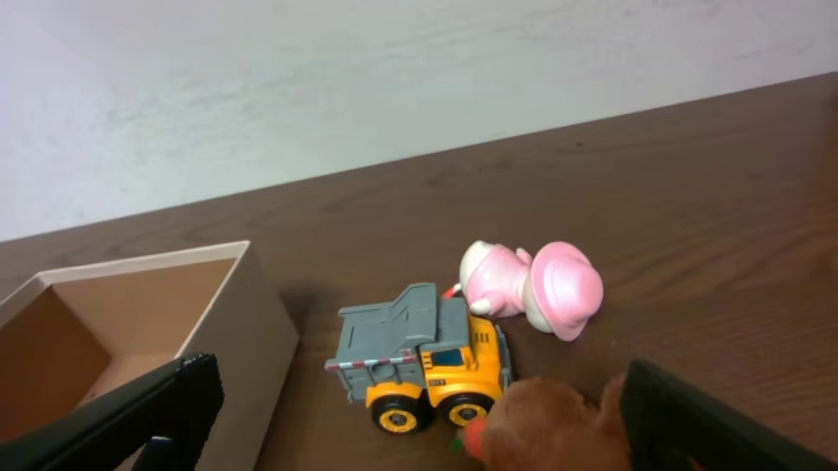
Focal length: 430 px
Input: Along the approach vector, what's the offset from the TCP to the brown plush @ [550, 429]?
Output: Estimated 5.5cm.
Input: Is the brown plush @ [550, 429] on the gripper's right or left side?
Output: From what I can see, right.
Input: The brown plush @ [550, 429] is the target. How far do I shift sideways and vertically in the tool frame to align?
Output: You'd move 5.6cm to the right and 7.6cm down.
